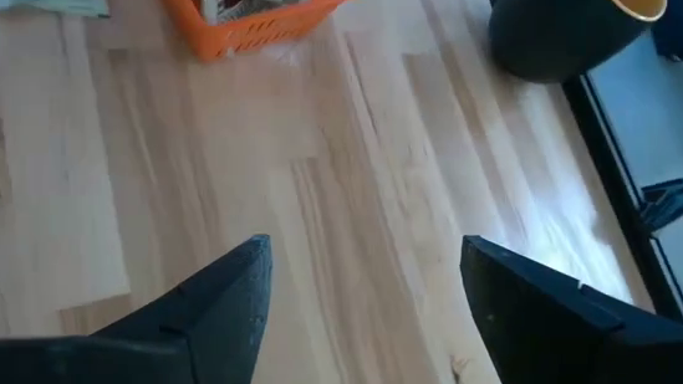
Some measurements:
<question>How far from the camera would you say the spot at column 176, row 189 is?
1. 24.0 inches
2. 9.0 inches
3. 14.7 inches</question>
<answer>2. 9.0 inches</answer>
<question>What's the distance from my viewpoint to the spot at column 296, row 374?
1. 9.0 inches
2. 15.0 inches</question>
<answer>1. 9.0 inches</answer>
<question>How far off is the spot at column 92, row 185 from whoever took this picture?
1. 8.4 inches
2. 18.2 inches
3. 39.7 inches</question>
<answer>1. 8.4 inches</answer>
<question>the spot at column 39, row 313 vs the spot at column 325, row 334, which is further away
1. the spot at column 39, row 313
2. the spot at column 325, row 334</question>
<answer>2. the spot at column 325, row 334</answer>
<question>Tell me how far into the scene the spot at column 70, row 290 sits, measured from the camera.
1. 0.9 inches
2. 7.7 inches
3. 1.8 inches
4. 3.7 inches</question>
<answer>2. 7.7 inches</answer>
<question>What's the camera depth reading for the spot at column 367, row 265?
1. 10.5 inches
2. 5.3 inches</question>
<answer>1. 10.5 inches</answer>
